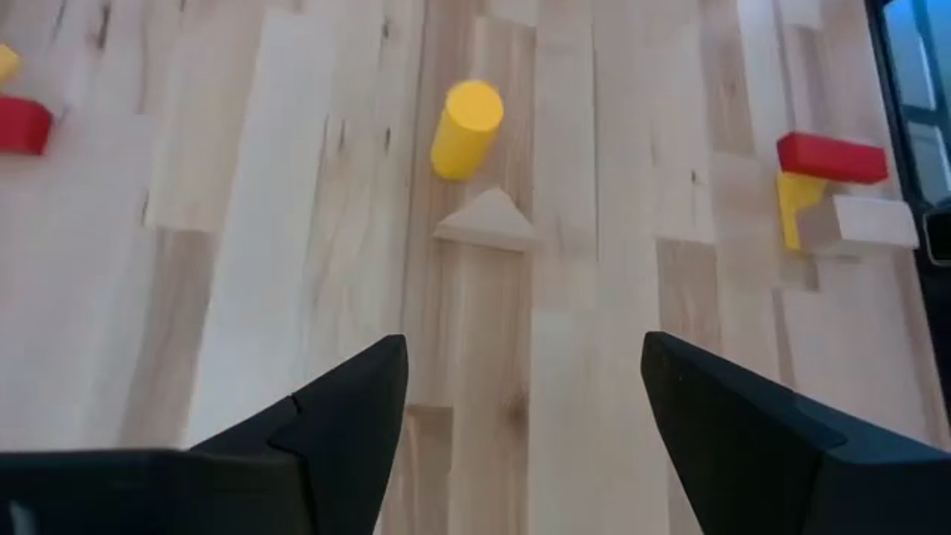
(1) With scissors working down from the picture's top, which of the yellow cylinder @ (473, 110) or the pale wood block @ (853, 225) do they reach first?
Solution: the yellow cylinder
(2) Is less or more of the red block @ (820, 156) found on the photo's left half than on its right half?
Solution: less
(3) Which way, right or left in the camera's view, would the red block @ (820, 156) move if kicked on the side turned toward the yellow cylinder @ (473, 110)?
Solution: right
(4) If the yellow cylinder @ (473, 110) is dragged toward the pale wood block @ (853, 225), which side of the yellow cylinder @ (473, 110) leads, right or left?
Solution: right
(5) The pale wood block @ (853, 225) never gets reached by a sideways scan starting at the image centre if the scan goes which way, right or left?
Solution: left
